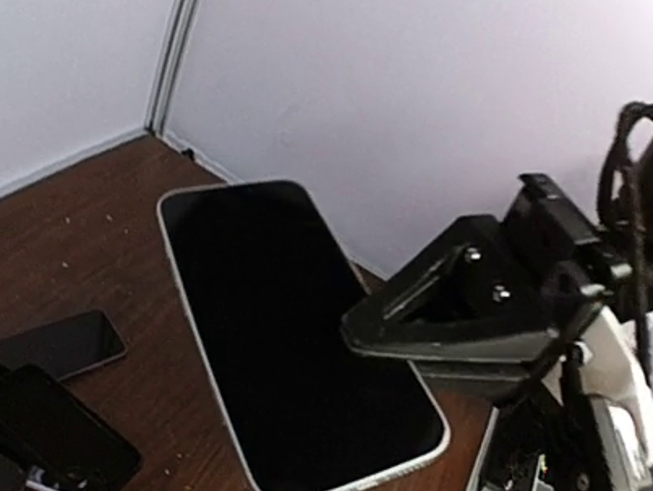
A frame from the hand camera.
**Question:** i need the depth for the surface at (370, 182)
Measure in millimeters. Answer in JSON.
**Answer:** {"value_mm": 834}

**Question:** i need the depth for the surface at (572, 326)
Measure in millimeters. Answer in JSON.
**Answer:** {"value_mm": 192}

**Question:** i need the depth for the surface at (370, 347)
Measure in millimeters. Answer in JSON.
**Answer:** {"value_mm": 186}

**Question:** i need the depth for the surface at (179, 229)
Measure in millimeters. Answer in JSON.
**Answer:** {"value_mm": 213}

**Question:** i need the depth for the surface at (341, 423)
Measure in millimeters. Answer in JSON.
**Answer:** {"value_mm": 167}

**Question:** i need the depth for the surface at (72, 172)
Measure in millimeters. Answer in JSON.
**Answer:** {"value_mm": 755}

